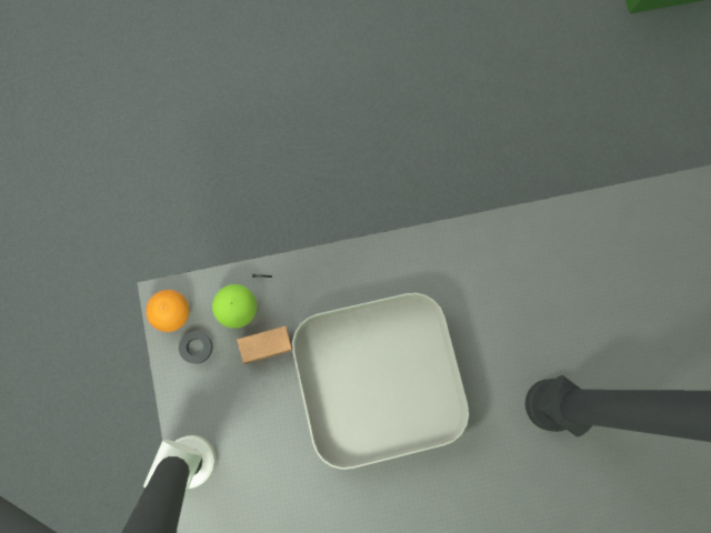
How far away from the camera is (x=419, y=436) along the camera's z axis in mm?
1228

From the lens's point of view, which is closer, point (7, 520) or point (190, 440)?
point (7, 520)

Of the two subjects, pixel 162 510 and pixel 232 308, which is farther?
pixel 232 308

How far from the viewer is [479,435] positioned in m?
1.24

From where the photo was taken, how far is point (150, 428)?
2.06m

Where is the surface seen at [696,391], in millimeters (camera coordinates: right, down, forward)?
(388, 142, 742)

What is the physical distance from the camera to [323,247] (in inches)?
50.94

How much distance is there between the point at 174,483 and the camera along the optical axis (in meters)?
0.84

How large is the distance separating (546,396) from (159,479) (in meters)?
0.67

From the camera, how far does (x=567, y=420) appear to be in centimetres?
112.2

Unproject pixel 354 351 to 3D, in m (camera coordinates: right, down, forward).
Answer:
(-0.001, 0.164, 1.254)

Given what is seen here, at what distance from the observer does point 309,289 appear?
4.187 feet

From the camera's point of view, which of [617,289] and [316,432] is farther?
[617,289]

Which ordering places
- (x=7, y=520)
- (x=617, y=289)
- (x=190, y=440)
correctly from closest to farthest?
(x=7, y=520), (x=190, y=440), (x=617, y=289)

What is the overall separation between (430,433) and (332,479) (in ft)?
0.66

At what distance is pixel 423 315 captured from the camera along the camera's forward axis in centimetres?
127.3

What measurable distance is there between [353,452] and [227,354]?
0.30 metres

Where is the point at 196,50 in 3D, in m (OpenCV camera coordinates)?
(-0.568, -0.770, 2.319)

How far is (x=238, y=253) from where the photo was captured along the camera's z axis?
218.4 centimetres

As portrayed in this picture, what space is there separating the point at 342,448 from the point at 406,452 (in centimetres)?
12.2

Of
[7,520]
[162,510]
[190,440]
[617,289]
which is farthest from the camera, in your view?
[617,289]

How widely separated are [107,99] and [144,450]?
1199 mm

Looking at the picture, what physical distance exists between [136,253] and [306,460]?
1.22m
